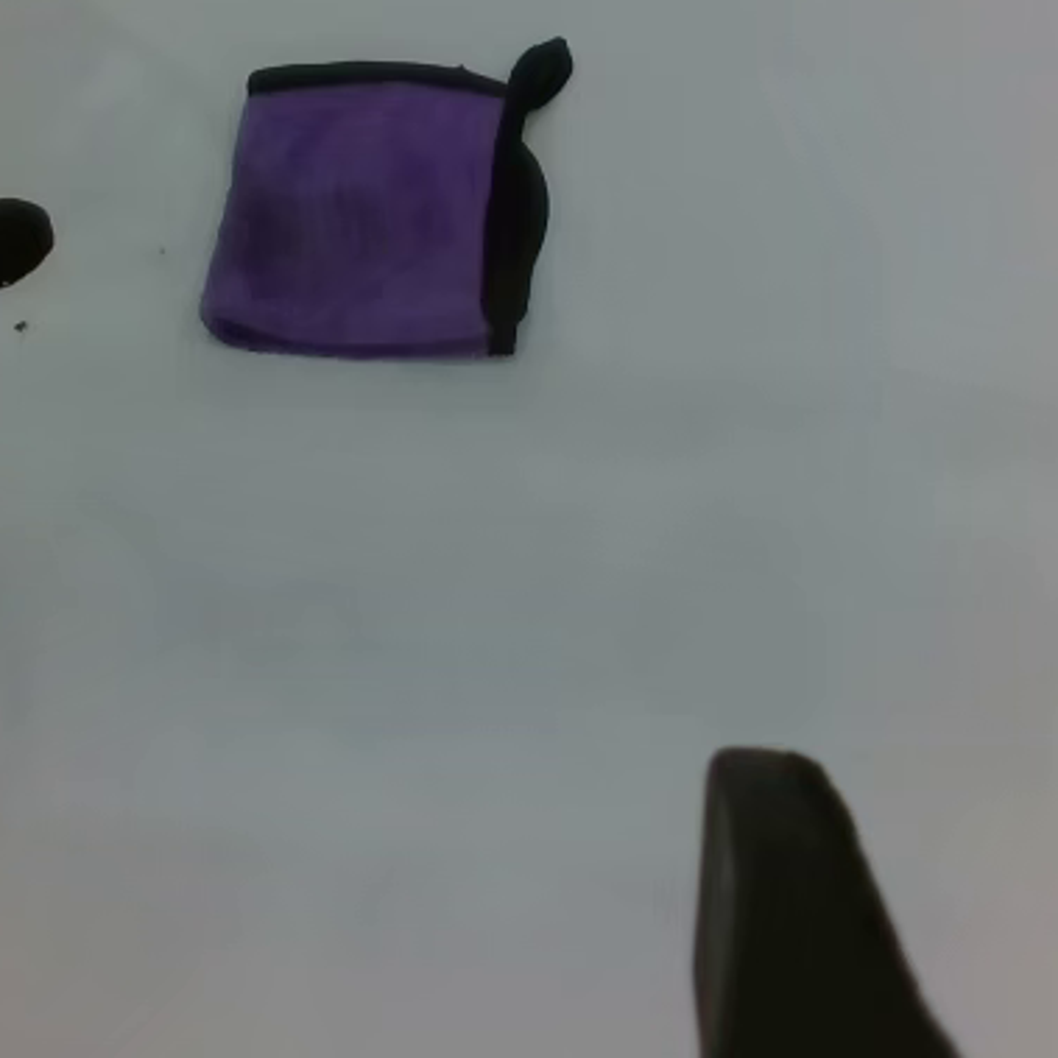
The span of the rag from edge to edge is 114mm.
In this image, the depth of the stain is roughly 611mm.
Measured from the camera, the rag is 596mm away.
